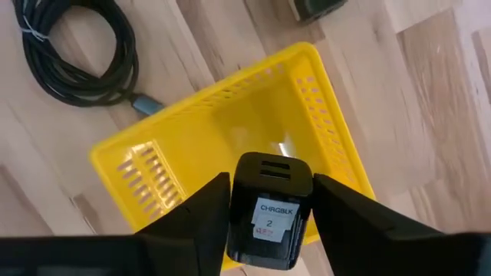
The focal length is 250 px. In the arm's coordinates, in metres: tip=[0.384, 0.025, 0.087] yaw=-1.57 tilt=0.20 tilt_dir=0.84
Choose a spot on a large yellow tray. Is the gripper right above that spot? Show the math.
Large yellow tray: at (266, 111)
Where the gripper would land: (273, 182)
Offset right in the image ≈ -0.012 m
Offset up in the image ≈ 0.021 m
Image right, in the arm's axes = (cos(yaw), sin(yaw)) = (cos(-1.57), sin(-1.57)) = (0.001, -1.000)
Image up, in the arm's axes = (-sin(yaw), cos(yaw)) = (1.000, 0.001)
Move = offset right × image right + offset up × image up = -0.012 × (0.001, -1.000) + 0.021 × (1.000, 0.001) = (0.021, 0.012) m
New position = tip + move = (0.384, 0.025) + (0.021, 0.012) = (0.405, 0.037) m
Distance to move = √(0.021² + 0.012²) = 0.024 m
Lined up (within 0.02 m)? 0.024 ≥ 0.02, so no
